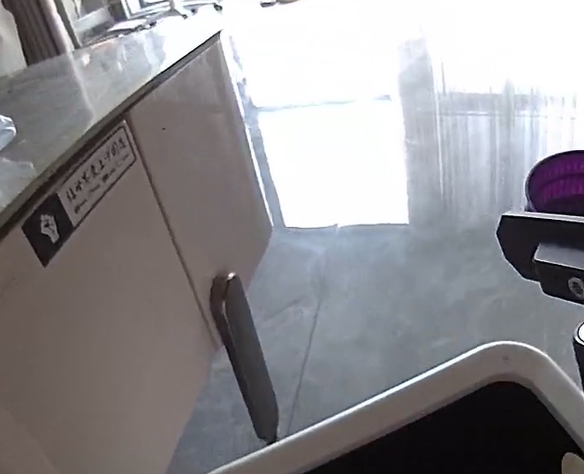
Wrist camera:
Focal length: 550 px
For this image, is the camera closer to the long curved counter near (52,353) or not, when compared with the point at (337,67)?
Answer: yes
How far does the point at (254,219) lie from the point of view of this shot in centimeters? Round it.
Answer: 55 cm
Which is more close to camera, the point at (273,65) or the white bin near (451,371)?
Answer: the white bin near (451,371)
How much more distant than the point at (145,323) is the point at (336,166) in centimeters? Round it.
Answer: 77 cm
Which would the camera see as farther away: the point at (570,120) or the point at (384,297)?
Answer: the point at (570,120)
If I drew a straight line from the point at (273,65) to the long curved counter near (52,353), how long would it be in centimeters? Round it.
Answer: 176 cm
